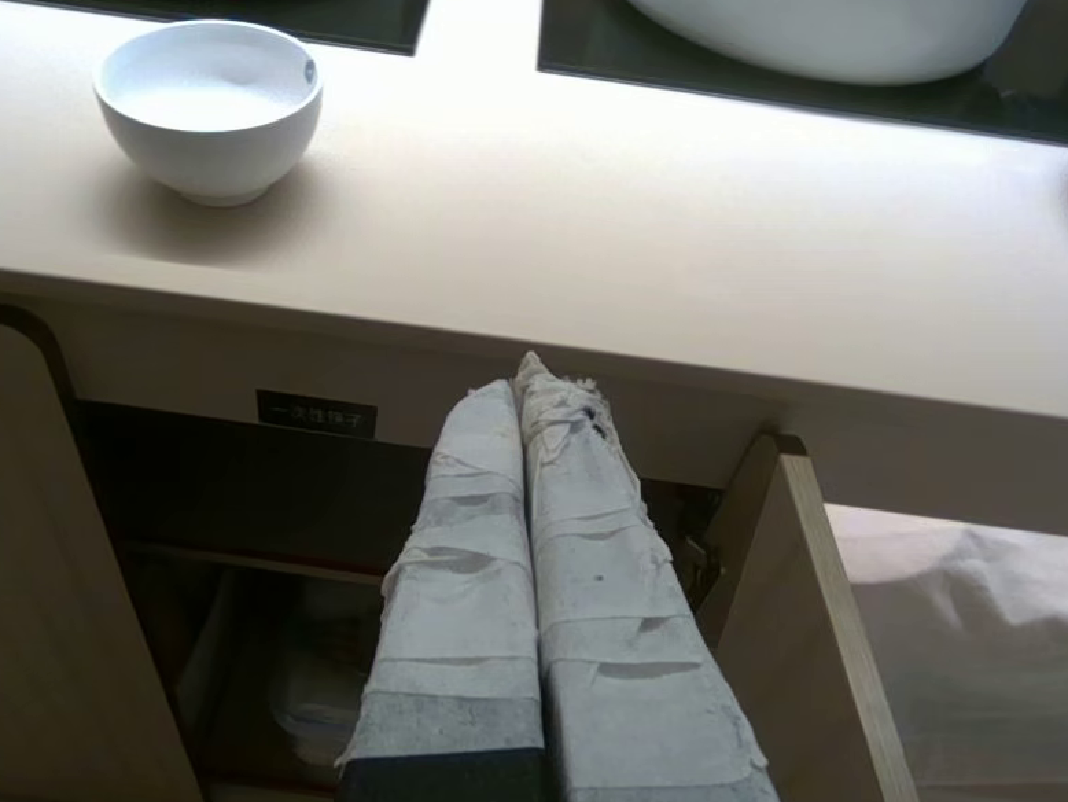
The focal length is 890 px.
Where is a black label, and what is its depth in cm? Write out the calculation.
Location: (287, 409)
Opposite edges: (257, 405), (374, 423)
Span in pixels = sqrt((374 - 257)**2 + (423 - 405)**2) = 118 px
True span ~ 6.7 cm
Distance from the camera = focal length * true span / span in pixels = 890 * 6.7 / 118 = 50.5 cm
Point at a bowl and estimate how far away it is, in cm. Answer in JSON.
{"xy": [207, 87], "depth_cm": 49.3}
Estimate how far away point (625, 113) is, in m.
0.570
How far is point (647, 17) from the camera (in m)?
0.647
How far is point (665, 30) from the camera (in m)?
0.630
